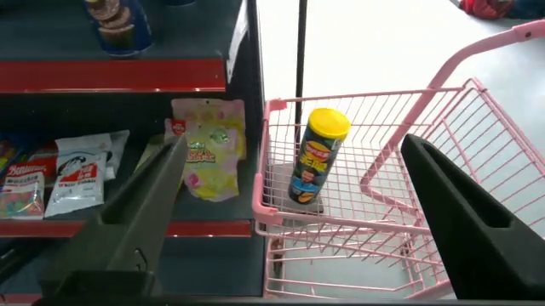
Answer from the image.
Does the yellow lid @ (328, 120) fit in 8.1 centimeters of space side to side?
yes
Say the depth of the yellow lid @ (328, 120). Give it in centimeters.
44.5 centimeters
